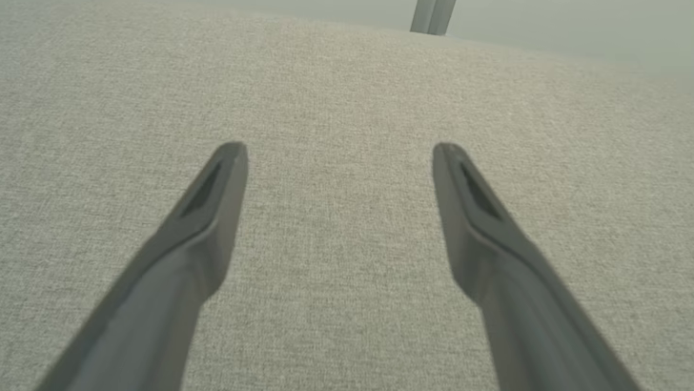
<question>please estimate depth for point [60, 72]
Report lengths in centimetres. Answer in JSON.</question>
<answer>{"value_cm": 30}</answer>
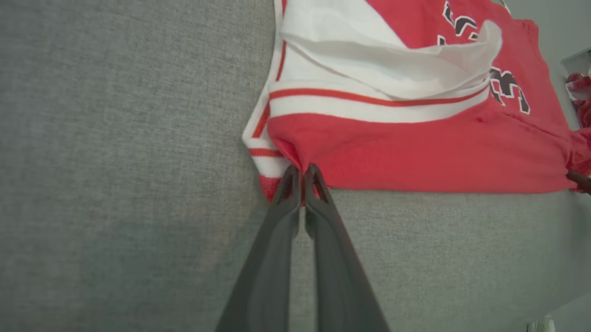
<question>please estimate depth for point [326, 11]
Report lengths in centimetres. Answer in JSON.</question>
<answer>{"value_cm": 12}</answer>
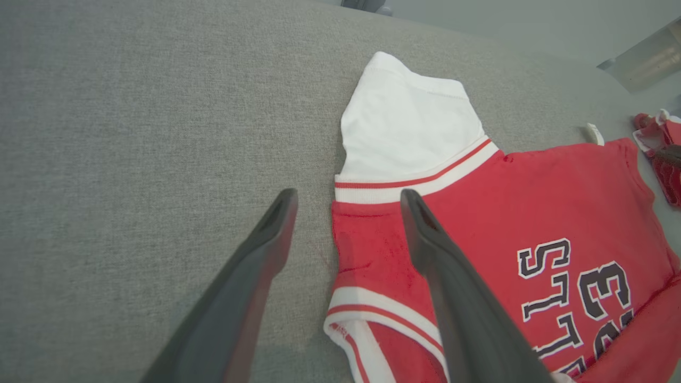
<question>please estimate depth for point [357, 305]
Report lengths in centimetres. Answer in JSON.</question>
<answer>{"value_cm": 14}</answer>
